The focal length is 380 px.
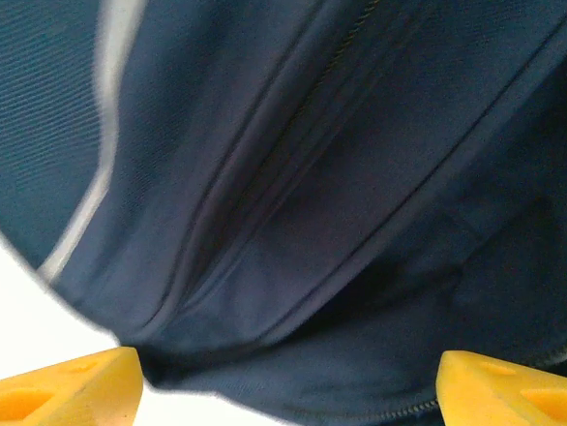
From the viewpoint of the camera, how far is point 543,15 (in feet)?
0.26

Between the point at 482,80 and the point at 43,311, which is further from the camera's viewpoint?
the point at 43,311

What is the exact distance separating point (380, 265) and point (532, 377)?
46 millimetres

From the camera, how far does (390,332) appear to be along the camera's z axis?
0.368ft

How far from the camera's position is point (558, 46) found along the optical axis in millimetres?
79

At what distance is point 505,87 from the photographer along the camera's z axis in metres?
0.08

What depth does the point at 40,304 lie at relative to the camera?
1.088 ft

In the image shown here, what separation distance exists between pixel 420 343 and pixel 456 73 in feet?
0.24

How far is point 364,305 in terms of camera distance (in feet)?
0.38

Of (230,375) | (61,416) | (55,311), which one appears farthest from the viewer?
(55,311)

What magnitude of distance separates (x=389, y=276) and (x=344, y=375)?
34 mm

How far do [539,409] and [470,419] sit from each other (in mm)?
17

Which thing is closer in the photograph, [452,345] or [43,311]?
[452,345]

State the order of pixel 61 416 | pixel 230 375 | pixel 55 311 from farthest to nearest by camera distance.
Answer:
pixel 55 311, pixel 230 375, pixel 61 416

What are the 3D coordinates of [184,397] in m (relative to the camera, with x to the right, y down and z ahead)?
(-0.065, 0.121, 0.246)

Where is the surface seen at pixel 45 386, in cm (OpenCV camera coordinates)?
(-4.5, 3.3, 7.1)

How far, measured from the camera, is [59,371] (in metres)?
0.08

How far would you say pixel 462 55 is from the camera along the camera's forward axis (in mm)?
84

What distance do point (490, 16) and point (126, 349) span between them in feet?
0.36

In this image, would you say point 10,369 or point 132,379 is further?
point 10,369

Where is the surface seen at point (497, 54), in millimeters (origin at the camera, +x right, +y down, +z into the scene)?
(47, -35, 83)

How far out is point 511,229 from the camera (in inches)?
4.04

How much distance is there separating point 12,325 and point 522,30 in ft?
1.46
